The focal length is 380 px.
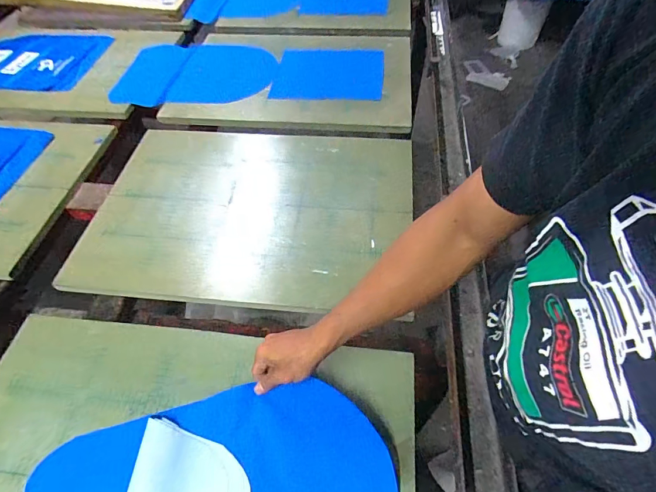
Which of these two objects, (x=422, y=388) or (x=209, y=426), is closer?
(x=209, y=426)

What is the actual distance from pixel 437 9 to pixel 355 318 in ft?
4.317

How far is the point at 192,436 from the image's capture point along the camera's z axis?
516 millimetres

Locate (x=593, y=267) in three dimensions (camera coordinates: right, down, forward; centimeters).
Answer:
(18.4, 1.5, 26.2)

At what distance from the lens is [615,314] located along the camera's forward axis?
0.813ft

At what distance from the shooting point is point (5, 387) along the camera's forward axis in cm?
57.8

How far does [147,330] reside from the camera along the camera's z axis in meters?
0.618

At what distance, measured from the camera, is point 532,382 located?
339 mm

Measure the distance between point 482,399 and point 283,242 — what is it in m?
0.420

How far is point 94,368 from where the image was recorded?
0.584m

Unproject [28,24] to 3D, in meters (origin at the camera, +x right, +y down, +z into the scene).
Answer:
(-1.046, -0.773, 1.324)

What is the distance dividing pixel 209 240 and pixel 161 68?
0.804 m

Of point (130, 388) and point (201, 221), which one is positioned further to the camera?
point (201, 221)

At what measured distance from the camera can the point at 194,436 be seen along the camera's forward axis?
1.692 ft

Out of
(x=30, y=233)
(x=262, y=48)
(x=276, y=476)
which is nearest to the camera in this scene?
(x=276, y=476)

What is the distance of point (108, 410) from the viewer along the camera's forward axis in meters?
0.548

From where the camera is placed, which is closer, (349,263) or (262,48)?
(349,263)

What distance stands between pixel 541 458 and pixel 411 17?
1503 millimetres

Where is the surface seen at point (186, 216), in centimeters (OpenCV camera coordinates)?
(-28.7, -6.0, 76.7)

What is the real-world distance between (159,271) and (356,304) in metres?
0.411

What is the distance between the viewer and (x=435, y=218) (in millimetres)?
419

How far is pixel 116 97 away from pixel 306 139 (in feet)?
2.488

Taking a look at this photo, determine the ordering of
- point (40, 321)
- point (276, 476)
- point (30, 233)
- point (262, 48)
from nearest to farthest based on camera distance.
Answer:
1. point (276, 476)
2. point (40, 321)
3. point (30, 233)
4. point (262, 48)
